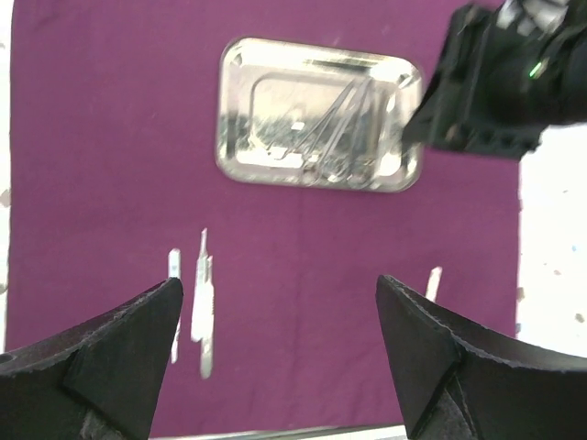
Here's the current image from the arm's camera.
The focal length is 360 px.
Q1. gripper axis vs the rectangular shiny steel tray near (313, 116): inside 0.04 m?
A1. no

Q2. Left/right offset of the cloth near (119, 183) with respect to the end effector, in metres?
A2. Probably 0.187 m left.

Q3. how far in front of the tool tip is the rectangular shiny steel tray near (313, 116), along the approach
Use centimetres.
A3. Roughly 29.7 cm.

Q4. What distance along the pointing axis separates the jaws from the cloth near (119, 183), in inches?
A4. Estimated 8.3 in.

